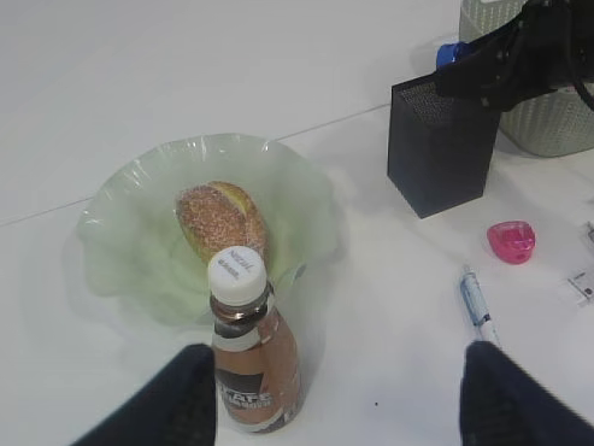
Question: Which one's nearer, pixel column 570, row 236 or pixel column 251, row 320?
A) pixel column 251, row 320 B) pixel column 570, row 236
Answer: A)

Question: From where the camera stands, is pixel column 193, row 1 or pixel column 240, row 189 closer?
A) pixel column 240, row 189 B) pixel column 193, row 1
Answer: A)

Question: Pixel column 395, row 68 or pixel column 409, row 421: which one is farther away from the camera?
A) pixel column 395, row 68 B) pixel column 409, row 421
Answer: A)

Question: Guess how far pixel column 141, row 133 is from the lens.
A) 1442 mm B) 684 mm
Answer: B)

